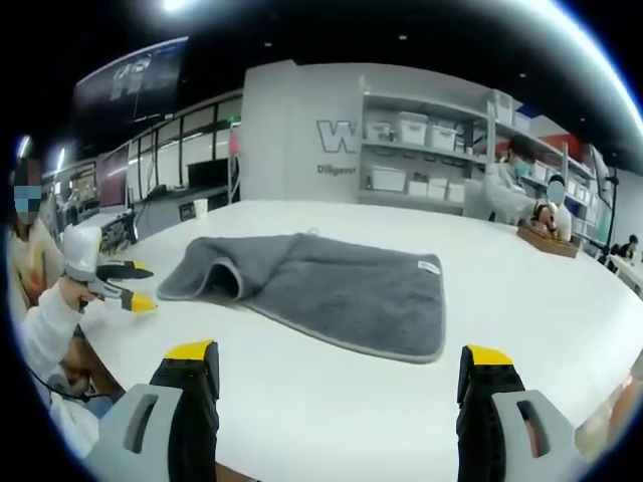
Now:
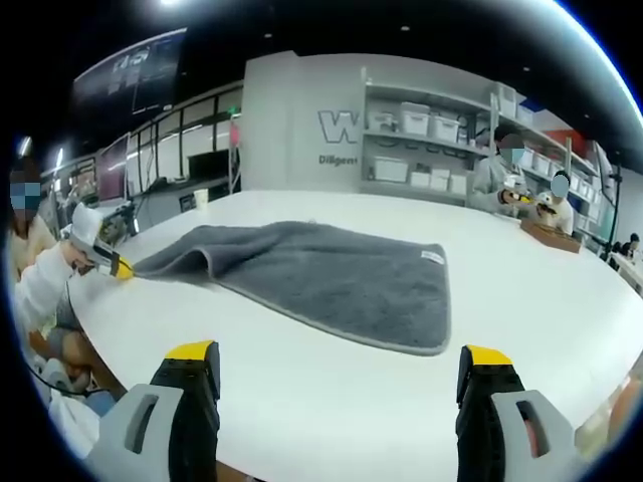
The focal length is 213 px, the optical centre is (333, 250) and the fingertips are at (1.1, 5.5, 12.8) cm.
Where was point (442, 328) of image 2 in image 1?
[436, 337]
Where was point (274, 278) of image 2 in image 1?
[274, 289]
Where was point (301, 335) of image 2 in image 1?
[300, 345]
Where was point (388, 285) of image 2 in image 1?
[384, 295]
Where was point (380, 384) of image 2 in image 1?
[376, 391]
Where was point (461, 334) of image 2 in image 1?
[455, 342]
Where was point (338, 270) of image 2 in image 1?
[335, 281]
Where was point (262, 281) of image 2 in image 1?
[263, 292]
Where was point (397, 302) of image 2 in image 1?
[392, 312]
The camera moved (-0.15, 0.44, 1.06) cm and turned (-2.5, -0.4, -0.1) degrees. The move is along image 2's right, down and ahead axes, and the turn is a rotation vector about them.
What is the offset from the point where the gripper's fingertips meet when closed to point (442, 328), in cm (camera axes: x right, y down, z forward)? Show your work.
Match in image 1: (436, 337)
Lens distortion: too large to triangulate
Depth by eye: about 23.7 cm
Right of the camera: about 14.2 cm
Down from the camera: about 10.2 cm
From the fingertips = (right, down, depth) - fingertips = (14.2, 10.2, 23.7) - (1.1, 5.5, 12.8) = (13.1, 4.7, 10.9) cm
Between the fingers? no
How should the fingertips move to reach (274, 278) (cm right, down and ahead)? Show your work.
Match in image 1: (274, 289)
Lens distortion: small
Without the rotation = (274, 289) rotated by (2.5, 0.4, 0.1) degrees = (276, 279)
Shift in x = 276 - 274 = 2 px, too small to triangulate
Depth by eye: about 33.7 cm
Right of the camera: about -9.6 cm
Down from the camera: about 4.6 cm
From the fingertips = (right, down, depth) - fingertips = (-9.6, 4.6, 33.7) - (1.1, 5.5, 12.8) = (-10.7, -0.9, 20.9) cm
Between the fingers? no
